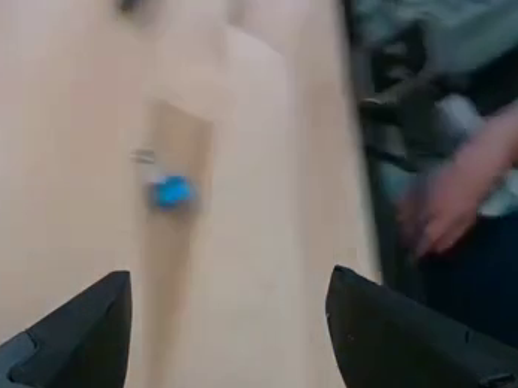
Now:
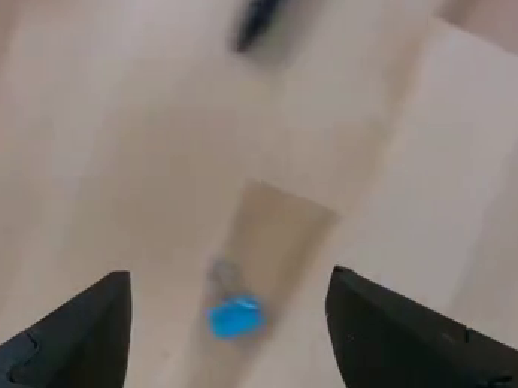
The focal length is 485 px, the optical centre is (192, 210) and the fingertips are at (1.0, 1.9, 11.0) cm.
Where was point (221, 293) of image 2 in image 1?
[151, 173]
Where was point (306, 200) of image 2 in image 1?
[193, 115]
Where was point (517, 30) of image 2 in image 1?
[268, 36]
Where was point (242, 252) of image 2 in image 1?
[158, 143]
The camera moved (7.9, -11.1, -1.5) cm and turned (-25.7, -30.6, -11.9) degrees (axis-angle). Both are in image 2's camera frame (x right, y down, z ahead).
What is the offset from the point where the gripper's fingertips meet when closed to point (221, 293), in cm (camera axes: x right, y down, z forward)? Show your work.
Same point in image 1: (151, 173)
Lens distortion: small
With the camera's turn undone = (151, 173) rotated by (25.7, 30.6, 11.9) degrees = (486, -74)
Parallax in y = -74 − 293 = -367 px
Pixels from centre = -74 − 210 = -284 px
Depth = (focal length × move down − pixels from centre × move ahead) / parallax = (485 × (-11.1) − (-284) × (-1.5)) / (-367) = (-5383.5 − 426) / (-367) = -5809.5 / (-367) = 15.8 cm
Right of the camera = (x − centre x) × depth / focal length = (221 − 192) × 15.8 / 485 = 0.9 cm
Down from the camera = (y − centre y) × depth / focal length = (293 − 210) × 15.8 / 485 = 2.7 cm
From the fingertips = (right, down, depth) − fingertips = (0.9, 2.7, 15.8) − (1.0, 1.9, 11.0) = (-0.1, 0.8, 4.8) cm
Would the fingertips close on that exact spot? no
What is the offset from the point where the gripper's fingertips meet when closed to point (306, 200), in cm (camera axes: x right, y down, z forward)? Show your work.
Same point in image 1: (193, 115)
Lens distortion: small
With the camera's turn undone = (193, 115) rotated by (25.7, 30.6, 11.9) degrees = (586, -170)
Parallax in y = -170 − 200 = -370 px
Pixels from centre = -170 − 210 = -380 px
Depth = (focal length × move down − pixels from centre × move ahead) / parallax = (485 × (-11.1) − (-380) × (-1.5)) / (-370) = (-5383.5 − 570) / (-370) = -5953.5 / (-370) = 16.1 cm
Right of the camera = (x − centre x) × depth / focal length = (306 − 192) × 16.1 / 485 = 3.8 cm
Down from the camera = (y − centre y) × depth / focal length = (200 − 210) × 16.1 / 485 = -0.3 cm
From the fingertips = (right, down, depth) − fingertips = (3.8, -0.3, 16.1) − (1.0, 1.9, 11.0) = (2.8, -2.2, 5.1) cm
Would the fingertips close on that exact spot? no
